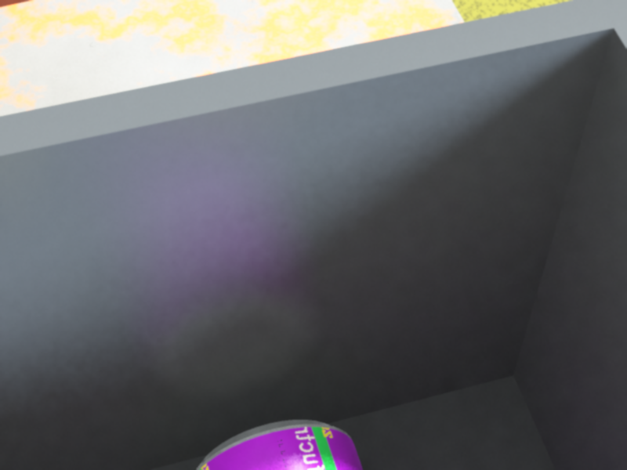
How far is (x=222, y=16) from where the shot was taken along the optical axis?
0.535 meters

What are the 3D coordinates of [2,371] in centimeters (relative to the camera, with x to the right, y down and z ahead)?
(-8.5, 3.7, 33.2)

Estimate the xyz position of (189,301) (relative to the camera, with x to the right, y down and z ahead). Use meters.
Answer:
(-0.034, 0.018, 0.331)

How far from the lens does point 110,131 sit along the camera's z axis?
270mm

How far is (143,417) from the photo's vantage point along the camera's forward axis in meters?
0.374

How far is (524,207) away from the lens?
1.123ft

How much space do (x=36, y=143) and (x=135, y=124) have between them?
0.072ft

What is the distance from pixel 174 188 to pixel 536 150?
0.098 metres

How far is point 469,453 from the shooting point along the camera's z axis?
0.408m

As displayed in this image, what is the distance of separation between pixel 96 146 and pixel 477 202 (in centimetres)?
11.3

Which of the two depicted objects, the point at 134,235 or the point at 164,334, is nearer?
the point at 134,235

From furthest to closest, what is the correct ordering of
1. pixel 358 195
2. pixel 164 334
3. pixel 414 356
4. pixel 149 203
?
pixel 414 356, pixel 164 334, pixel 358 195, pixel 149 203

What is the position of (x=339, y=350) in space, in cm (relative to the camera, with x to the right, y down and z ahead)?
(0.8, 3.6, 37.6)

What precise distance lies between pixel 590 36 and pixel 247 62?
0.248 m

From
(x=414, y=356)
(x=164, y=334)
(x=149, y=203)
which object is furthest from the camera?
(x=414, y=356)

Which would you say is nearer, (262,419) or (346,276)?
(346,276)

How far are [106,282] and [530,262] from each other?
0.429ft

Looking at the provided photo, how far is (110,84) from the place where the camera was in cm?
51.0

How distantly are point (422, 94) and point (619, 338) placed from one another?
3.64 inches

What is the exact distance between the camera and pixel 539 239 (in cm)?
35.8

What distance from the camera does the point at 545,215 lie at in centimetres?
34.8

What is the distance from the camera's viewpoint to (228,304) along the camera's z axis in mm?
338
